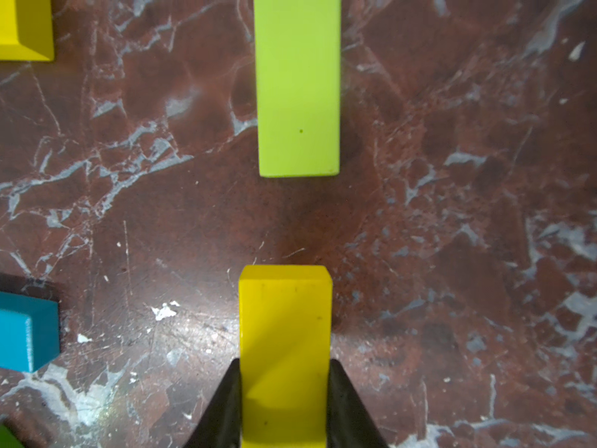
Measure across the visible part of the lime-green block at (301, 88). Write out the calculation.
Real size ≈ 3.0 cm
Endpoints: (256, 88), (340, 88)
Size in the image = 340 − 256 = 84 px
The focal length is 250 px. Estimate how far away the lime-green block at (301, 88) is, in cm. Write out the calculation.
Depth = focal length × real size / size in the image = 250 × 3.0 / 84 = 8.9 cm
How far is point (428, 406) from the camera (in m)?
0.116
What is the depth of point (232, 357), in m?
0.125
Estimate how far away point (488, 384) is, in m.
0.111
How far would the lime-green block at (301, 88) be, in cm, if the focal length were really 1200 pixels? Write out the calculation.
Depth = focal length × real size / size in the image = 1200 × 3.0 / 84 = 42.9 cm
